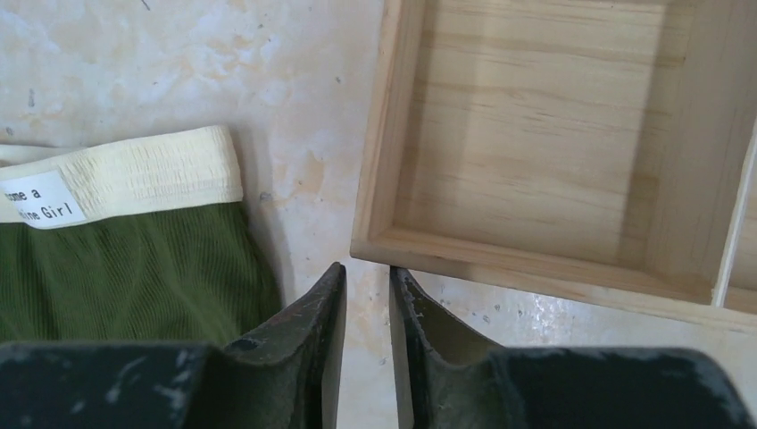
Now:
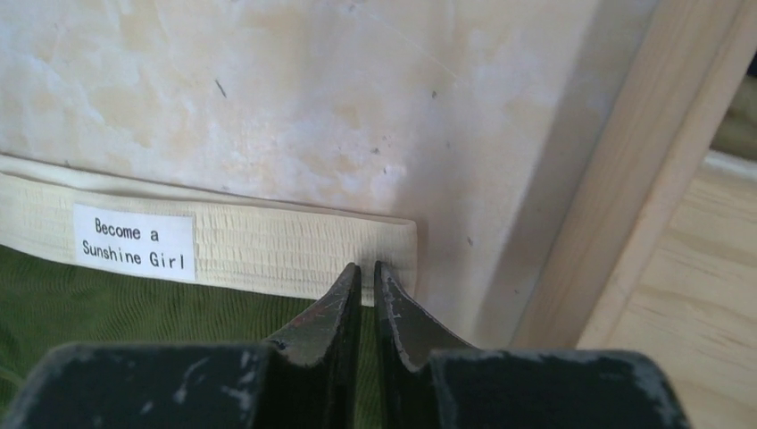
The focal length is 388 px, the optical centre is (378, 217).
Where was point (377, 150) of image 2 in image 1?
[261, 25]
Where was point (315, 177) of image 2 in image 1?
[220, 57]
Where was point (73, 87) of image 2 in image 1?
[35, 28]
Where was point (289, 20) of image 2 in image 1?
out of view
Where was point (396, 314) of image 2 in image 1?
on the gripper
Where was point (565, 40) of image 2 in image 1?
out of view
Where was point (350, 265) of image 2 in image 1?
on the gripper
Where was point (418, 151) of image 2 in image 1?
[290, 18]
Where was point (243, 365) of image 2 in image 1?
on the gripper
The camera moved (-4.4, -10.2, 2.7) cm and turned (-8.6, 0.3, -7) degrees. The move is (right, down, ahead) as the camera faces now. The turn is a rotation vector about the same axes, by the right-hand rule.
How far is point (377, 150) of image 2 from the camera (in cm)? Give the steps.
Match in image 1: (261, 25)
Lens distortion: small
Without the rotation = (261, 25) rotated by (8.6, -0.3, 7) degrees = (278, -69)
Shift in y = -69 - 150 = -219 px
Pixels from centre = -69 - 217 = -286 px
Depth = (focal length * move down - pixels from centre * move ahead) / shift = (388 * (-10.2) - (-286) * 2.7) / (-219) = (-3957.6 - (-772.2)) / (-219) = -3185.4 / (-219) = 14.5 cm
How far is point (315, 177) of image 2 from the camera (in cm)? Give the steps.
Match in image 1: (220, 57)
Lens distortion: small
Without the rotation = (220, 57) rotated by (8.6, -0.3, 7) degrees = (231, -37)
Shift in y = -37 - 177 = -214 px
Pixels from centre = -37 - 217 = -254 px
Depth = (focal length * move down - pixels from centre * move ahead) / shift = (388 * (-10.2) - (-254) * 2.7) / (-214) = (-3957.6 - (-685.8)) / (-214) = -3271.8 / (-214) = 15.3 cm
